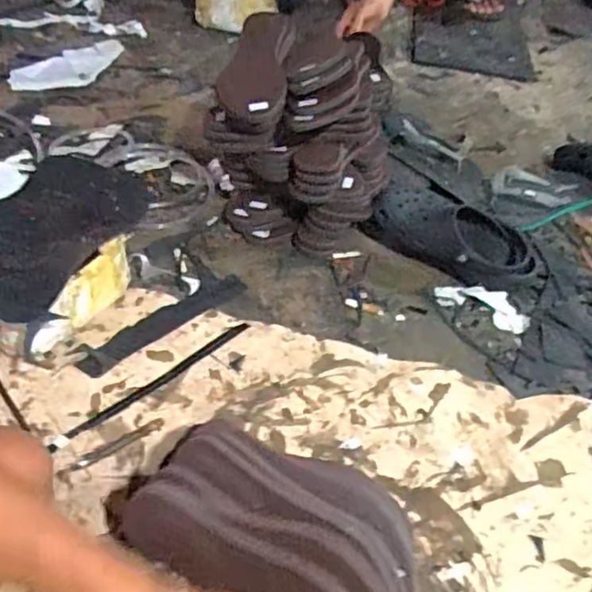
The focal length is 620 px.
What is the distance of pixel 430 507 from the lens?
0.665 m

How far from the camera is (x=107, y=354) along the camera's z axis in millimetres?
766

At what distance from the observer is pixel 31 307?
2.220 feet

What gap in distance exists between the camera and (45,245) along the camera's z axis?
28.59 inches

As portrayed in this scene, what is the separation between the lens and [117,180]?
2.703ft

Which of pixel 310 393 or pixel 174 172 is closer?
pixel 310 393

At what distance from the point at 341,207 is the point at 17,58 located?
86.6cm

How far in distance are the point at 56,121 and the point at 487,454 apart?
973mm

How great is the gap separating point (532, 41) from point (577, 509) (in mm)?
1269

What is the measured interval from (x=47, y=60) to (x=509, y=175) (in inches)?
37.69

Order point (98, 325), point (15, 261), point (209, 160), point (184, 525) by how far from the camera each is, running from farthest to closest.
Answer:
point (209, 160) > point (98, 325) > point (15, 261) > point (184, 525)

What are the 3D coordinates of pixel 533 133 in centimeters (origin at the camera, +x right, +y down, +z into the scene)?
(48.0, -32.9, 125.4)

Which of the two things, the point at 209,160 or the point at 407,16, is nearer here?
the point at 209,160

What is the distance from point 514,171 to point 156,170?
0.619 m

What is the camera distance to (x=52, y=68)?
1.293 metres

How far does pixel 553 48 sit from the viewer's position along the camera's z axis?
154.0cm

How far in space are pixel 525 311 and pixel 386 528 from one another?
0.433 m

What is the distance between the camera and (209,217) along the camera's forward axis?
3.253 ft

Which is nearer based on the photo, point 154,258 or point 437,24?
point 154,258

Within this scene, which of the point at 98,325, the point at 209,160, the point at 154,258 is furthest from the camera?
the point at 209,160

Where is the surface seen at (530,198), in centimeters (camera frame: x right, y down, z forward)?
(38.7, -16.1, 102.3)

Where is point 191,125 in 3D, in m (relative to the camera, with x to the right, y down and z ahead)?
(-0.192, -0.314, 1.145)

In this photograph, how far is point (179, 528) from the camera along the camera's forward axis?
52.9 cm
